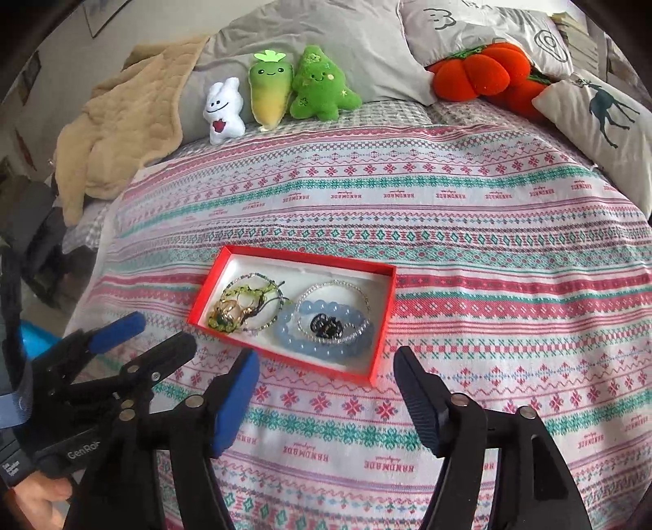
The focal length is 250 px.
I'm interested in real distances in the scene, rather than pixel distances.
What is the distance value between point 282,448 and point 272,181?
365 millimetres

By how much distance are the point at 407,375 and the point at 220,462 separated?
0.209 metres

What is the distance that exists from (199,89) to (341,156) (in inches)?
22.54

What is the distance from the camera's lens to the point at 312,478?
166mm

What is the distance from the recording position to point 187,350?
0.105 m

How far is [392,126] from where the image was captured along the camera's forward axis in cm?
36.7

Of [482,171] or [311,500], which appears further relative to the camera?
[482,171]

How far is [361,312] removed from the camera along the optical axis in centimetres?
20.2

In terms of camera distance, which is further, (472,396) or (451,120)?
(451,120)

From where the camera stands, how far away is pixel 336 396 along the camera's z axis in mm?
208

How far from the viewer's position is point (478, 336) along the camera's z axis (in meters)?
0.198

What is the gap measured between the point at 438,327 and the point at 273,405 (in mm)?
170

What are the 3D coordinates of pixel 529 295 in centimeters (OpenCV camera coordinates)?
(21.8, 1.0, 20.6)

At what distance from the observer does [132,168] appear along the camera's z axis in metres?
0.608

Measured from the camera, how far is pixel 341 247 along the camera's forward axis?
287 mm

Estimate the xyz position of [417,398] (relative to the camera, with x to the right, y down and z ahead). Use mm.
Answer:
(34, 42, 84)

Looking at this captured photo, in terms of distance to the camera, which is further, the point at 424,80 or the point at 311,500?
the point at 424,80

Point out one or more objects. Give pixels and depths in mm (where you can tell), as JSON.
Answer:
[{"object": "silver bead bracelet", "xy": [332, 287]}, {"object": "orange plush pumpkin", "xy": [476, 73]}, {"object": "red box", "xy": [383, 321], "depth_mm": 178}, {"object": "deer pillow", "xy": [602, 109]}, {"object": "tan blanket", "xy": [118, 130]}, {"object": "dark charm", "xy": [323, 323], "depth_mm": 195}]
